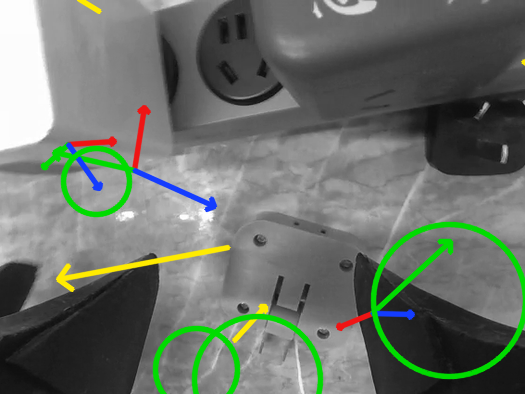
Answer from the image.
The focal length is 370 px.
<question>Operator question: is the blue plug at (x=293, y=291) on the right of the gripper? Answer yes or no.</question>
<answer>Yes.</answer>
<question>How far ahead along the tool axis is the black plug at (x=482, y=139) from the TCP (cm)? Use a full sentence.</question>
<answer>Projected onto the approach axis, the distance from the fingertips to the black plug at (x=482, y=139) comes to 3.0cm.</answer>
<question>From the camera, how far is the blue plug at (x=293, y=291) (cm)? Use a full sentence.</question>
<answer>The camera is separated from the blue plug at (x=293, y=291) by 16.8cm.</answer>
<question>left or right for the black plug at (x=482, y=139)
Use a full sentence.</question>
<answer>With the gripper as reference, the black plug at (x=482, y=139) sits to the right.</answer>
